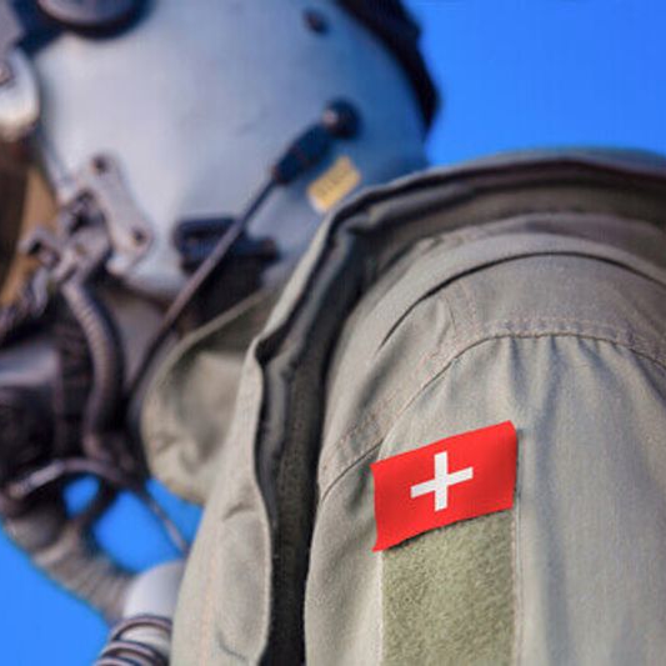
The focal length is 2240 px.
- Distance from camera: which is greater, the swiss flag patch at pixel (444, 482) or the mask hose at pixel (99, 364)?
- The mask hose.
